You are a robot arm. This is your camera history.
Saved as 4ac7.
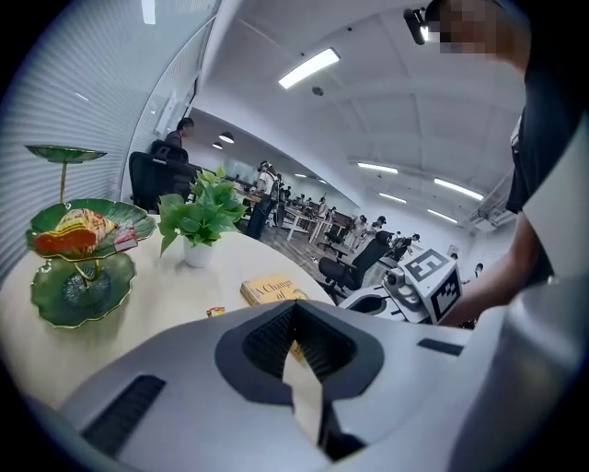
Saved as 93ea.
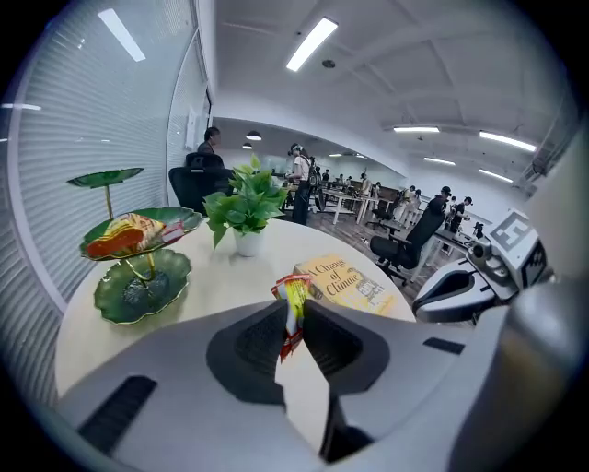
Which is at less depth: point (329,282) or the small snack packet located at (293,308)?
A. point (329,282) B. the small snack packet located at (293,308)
B
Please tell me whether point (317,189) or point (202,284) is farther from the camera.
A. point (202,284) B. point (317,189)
B
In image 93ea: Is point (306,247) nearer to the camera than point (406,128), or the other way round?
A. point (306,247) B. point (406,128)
A
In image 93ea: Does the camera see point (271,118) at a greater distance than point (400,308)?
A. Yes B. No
A
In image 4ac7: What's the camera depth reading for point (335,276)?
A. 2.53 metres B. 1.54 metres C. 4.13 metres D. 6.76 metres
B
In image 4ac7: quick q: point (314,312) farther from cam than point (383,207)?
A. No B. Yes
A
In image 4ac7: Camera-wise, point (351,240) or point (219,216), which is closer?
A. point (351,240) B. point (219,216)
B
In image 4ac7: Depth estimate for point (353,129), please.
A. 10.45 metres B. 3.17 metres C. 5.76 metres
B
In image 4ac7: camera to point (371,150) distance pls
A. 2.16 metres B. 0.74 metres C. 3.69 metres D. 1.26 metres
C
